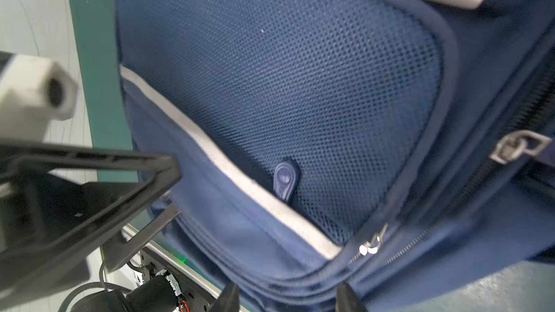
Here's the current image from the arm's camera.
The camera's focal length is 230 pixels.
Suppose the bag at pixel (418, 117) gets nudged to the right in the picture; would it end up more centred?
No.
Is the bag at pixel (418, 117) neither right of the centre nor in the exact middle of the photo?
No.
